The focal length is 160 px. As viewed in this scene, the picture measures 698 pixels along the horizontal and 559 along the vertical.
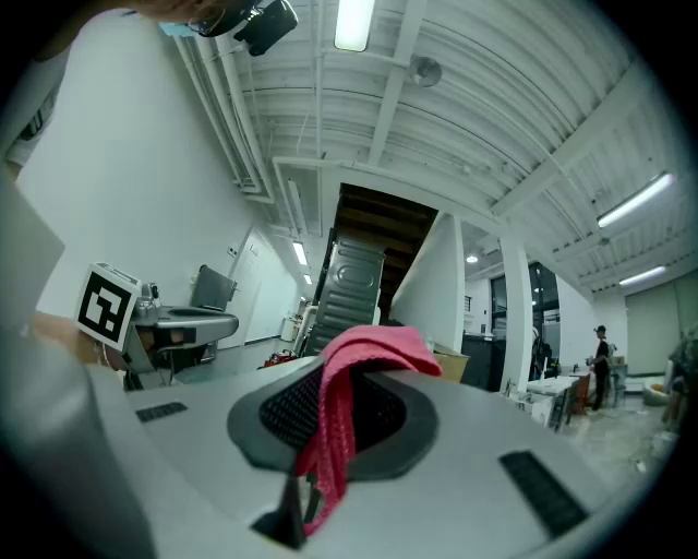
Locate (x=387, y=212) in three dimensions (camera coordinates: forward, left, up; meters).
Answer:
(2.022, -0.620, 0.870)

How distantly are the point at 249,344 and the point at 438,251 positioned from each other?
12.417 feet

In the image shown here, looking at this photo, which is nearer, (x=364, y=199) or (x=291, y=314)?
(x=364, y=199)

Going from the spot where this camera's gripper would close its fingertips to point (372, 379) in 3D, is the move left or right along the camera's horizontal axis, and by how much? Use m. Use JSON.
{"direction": "right", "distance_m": 0.023}

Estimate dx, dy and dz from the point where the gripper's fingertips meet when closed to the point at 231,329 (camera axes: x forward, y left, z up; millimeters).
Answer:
(75, 130, -10)

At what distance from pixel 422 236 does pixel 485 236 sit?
3.650 feet

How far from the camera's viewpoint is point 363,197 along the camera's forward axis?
189.8 centimetres

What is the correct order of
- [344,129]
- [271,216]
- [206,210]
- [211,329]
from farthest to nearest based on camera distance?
[271,216]
[206,210]
[344,129]
[211,329]

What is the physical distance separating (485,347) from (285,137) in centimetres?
313.2

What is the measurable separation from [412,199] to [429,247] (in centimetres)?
80.4

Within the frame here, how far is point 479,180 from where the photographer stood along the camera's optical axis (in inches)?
54.17

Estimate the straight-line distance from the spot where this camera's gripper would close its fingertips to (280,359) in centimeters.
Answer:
160.6

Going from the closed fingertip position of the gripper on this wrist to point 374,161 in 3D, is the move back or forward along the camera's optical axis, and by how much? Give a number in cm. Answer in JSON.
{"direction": "forward", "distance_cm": 128.2}

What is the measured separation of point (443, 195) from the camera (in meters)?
1.501

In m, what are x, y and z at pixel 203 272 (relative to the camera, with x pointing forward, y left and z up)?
(1.415, 1.411, 0.067)

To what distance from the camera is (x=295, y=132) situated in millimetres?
1365

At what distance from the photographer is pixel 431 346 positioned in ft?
3.812

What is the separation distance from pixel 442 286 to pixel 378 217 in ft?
3.890

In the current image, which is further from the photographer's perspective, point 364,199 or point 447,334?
point 364,199

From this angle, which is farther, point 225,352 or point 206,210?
point 225,352

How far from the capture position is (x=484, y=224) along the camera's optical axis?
5.331 ft

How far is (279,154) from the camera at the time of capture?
1.493 m

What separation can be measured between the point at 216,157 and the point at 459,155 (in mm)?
2558

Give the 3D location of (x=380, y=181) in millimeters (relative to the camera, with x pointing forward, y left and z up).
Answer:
(1571, -422, 1028)

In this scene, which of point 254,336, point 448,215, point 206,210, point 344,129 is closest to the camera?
point 344,129

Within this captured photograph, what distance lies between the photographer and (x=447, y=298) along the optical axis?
1.564m

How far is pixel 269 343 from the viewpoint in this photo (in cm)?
360.5
